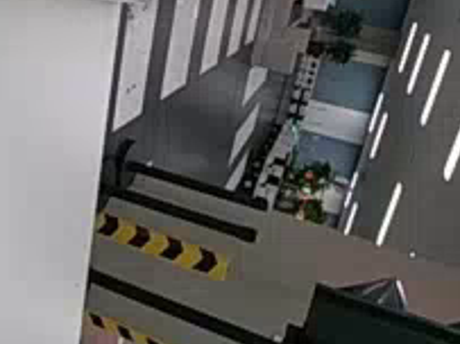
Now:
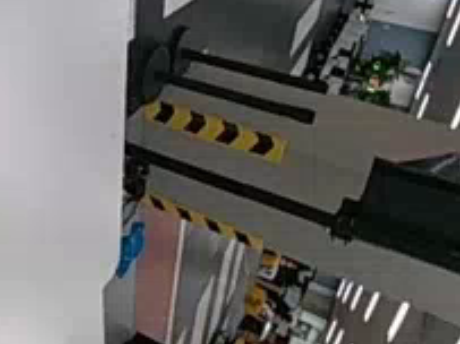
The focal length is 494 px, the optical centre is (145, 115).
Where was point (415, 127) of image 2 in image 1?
[348, 245]
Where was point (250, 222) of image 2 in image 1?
[192, 343]
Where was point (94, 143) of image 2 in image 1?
[58, 299]
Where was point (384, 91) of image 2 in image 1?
[316, 199]
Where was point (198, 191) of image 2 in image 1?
[138, 312]
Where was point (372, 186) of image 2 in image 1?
[315, 314]
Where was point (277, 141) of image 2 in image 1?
[220, 259]
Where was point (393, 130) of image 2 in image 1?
[328, 249]
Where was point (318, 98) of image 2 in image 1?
[259, 216]
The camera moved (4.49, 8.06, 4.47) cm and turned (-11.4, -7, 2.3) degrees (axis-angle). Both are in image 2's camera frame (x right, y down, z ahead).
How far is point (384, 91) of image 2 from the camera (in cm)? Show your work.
In image 1: (316, 199)
Lens distortion: small
Corrected for the turn = (316, 199) rotated by (11.4, 7, -2.3) degrees = (386, 93)
Shift in x = 386 - 384 = 2 px, too small to triangulate
Depth ≈ 1055.5 cm
